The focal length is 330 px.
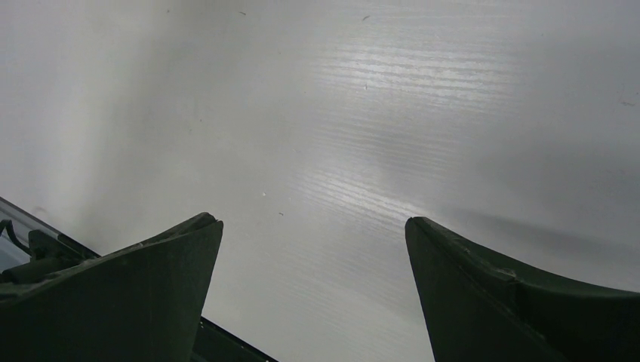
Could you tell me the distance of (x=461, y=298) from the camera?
9.3 cm

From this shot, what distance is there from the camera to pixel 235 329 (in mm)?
327

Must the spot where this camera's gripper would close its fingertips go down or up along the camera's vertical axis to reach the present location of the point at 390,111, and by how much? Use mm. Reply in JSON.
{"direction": "up", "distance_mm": 65}

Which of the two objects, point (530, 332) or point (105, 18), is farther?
point (105, 18)

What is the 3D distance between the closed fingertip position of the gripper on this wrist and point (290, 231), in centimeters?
13.2

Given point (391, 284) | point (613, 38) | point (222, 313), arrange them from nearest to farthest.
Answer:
point (613, 38) → point (391, 284) → point (222, 313)

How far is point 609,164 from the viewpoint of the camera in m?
0.174

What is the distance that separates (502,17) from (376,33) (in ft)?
0.246

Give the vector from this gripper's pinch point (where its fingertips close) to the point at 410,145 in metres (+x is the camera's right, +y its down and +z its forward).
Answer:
(0.066, -0.041, 0.071)

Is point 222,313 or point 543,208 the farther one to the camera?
point 222,313

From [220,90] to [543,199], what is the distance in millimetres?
257

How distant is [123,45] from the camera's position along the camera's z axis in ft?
1.121

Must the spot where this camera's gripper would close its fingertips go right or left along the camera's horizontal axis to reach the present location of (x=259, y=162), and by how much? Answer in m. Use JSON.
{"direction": "left", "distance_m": 0.048}

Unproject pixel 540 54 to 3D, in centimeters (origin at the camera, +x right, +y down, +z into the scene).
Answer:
(12.5, -7.0, 18.1)

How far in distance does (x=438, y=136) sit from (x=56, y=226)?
53.6 centimetres

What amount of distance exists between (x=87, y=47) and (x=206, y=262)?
37.3cm

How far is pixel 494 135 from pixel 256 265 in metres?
0.221

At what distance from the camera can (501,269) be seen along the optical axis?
8.2cm

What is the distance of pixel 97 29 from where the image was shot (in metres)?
0.358

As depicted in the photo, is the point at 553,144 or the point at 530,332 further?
the point at 553,144

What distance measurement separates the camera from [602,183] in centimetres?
17.6

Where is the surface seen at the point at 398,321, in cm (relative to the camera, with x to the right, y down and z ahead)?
(6.1, 10.6, 24.3)

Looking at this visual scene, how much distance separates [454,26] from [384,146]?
8.6cm

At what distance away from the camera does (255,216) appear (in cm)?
29.2

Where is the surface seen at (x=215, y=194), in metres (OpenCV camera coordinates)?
(-0.097, 0.015, 0.310)

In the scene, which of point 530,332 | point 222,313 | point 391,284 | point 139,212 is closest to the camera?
point 530,332

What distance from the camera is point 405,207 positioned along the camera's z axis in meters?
0.228
